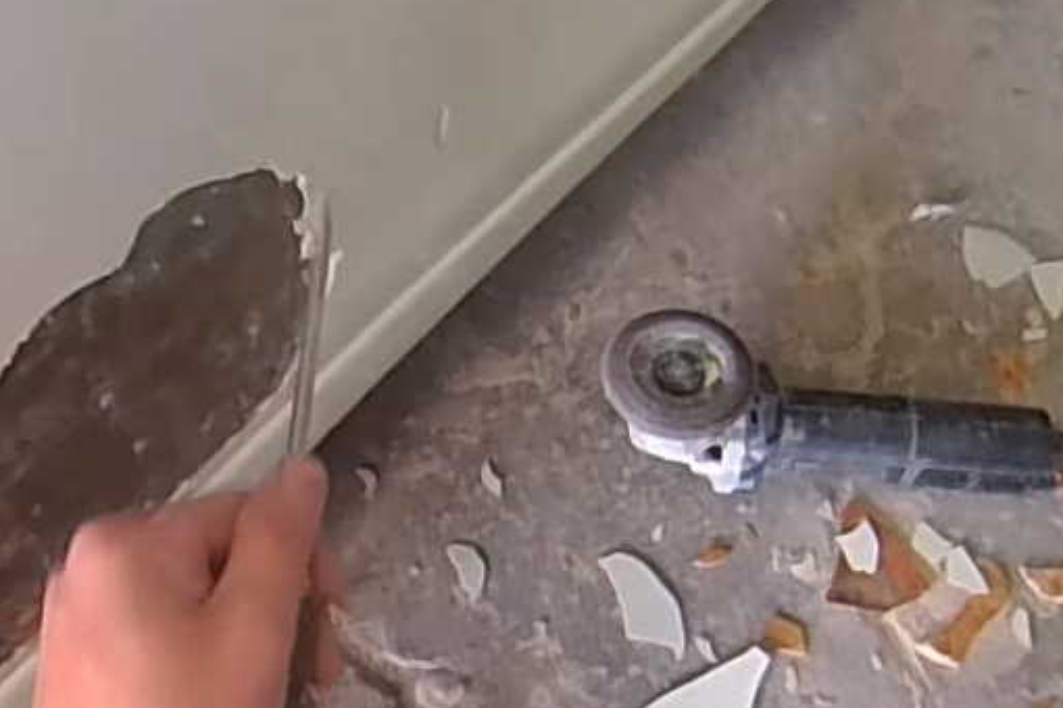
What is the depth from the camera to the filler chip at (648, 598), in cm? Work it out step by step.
Opposite edges: (636, 555), (675, 658)
True size across the line of sight ≈ 6.8 cm
Size in the image = √((675 - 636)² + (658 - 555)²) = 110 px
Focal length ≈ 1210 px
Depth = focal length · true size / size in the image = 1210 · 6.8 / 110 = 74.8 cm
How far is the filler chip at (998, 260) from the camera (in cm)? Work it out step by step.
Opposite edges: (961, 257), (1035, 258)
True size across the line of sight ≈ 5.4 cm
Size in the image = √((1035 - 961)² + (258 - 257)²) = 74 px
Depth = focal length · true size / size in the image = 1210 · 5.4 / 74 = 88.3 cm
